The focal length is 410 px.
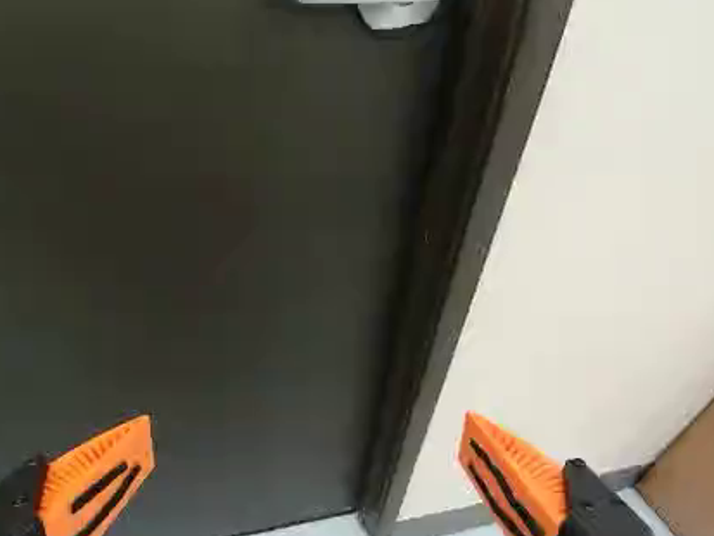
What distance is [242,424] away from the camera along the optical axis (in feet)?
2.112

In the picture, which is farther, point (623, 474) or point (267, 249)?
point (623, 474)

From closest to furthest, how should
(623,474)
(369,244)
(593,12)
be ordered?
1. (593,12)
2. (369,244)
3. (623,474)

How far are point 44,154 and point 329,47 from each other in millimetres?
282

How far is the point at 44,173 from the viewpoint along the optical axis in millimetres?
374

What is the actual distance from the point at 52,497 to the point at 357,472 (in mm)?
820

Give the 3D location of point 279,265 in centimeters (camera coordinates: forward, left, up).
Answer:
(50.8, 9.7, 0.2)

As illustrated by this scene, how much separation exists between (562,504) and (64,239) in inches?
19.03

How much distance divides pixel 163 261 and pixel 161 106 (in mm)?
164

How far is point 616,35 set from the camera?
41.8 cm

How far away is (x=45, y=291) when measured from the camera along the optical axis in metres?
0.432

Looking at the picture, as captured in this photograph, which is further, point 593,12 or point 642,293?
point 642,293

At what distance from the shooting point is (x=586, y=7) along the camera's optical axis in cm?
39.5

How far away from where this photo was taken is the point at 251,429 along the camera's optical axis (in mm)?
657

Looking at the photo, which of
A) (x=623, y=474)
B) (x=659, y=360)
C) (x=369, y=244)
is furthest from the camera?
(x=623, y=474)

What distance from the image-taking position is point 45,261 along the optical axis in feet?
1.364

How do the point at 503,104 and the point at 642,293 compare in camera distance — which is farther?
the point at 642,293

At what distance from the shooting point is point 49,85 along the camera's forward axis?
34.4 cm

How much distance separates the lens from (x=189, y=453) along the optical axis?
2.105 feet

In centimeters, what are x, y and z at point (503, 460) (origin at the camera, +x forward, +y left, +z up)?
(14.5, -5.1, -6.8)

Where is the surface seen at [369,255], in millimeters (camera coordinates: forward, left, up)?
(545, -13, 14)

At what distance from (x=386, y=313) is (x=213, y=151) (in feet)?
1.066

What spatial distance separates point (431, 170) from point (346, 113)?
118mm
